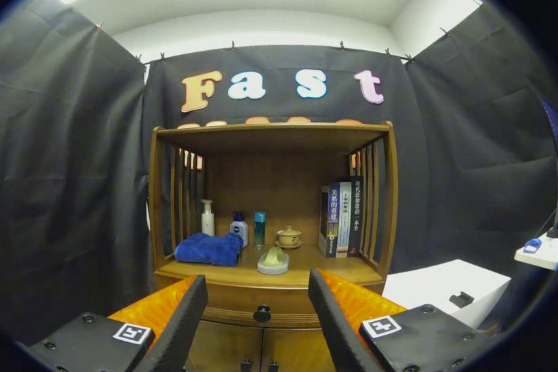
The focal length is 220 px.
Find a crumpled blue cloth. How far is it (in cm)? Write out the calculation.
Position in the image: (210, 250)
Endpoints: (175, 249), (241, 249)
Span in pixels = 241 − 175 = 66 px
Physical span ≈ 18.0 cm
Depth = focal length × physical span / span in pixels = 220 × 18.0 / 66 = 60.0 cm
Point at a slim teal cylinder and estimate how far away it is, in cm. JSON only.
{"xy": [260, 228], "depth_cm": 76.3}
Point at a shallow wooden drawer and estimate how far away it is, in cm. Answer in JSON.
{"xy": [261, 313], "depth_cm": 41.7}
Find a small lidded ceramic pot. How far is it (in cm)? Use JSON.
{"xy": [288, 236], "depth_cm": 73.7}
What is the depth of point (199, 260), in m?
0.56
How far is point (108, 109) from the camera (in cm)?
107.8
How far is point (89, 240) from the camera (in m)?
0.83
